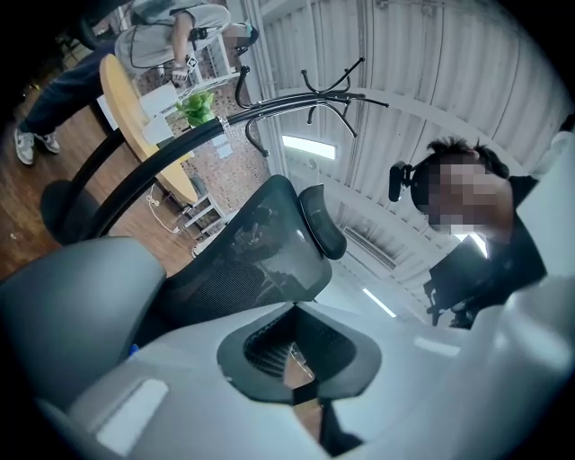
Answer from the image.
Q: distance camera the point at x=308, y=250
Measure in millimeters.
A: In this image, the depth of the point at x=308, y=250 is roughly 501 mm.
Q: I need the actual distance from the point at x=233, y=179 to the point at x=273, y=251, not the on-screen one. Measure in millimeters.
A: The real-world distance between the point at x=233, y=179 and the point at x=273, y=251 is approximately 2817 mm.
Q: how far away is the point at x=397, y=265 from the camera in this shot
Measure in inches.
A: The estimated depth of the point at x=397, y=265 from the camera is 92.8 in.
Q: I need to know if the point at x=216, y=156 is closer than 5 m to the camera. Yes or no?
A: Yes
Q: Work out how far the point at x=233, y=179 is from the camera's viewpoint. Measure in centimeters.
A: Relative to the camera, the point at x=233, y=179 sits at a depth of 265.4 cm.
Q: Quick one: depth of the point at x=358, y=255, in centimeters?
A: Looking through the camera, the point at x=358, y=255 is about 275.9 cm away.
